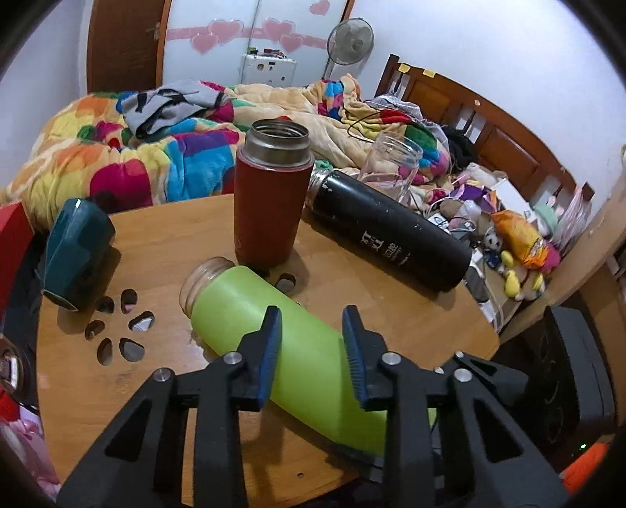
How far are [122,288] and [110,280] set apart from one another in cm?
2.0

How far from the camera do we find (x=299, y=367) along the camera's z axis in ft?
0.387

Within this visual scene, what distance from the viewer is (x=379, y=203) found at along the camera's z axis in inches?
9.97

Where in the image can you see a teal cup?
(74, 251)

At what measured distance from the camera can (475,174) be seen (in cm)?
85.2

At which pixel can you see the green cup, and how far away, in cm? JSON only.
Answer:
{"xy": [309, 351], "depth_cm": 12.3}

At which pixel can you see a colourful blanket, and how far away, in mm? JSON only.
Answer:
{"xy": [116, 156], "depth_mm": 331}

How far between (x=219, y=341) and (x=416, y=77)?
65.84 inches

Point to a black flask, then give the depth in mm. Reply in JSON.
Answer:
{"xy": [387, 238], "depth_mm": 249}

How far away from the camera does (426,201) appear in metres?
0.742

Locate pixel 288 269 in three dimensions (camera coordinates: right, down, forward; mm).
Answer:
(-24, 16, 239)

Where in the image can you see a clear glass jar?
(395, 163)

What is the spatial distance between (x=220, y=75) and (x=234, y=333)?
2167 millimetres

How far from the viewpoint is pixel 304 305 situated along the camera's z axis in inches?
8.42

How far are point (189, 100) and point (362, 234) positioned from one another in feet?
2.185

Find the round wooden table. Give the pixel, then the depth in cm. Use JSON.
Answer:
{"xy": [410, 312], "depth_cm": 23.6}

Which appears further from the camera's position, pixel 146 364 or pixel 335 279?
pixel 335 279

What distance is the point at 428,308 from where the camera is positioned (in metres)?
0.246

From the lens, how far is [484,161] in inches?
37.32

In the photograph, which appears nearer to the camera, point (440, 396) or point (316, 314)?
point (440, 396)

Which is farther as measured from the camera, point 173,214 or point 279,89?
point 279,89

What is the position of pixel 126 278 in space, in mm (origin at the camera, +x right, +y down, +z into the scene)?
(-182, 25, 182)

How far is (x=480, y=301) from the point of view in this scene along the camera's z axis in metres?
0.451
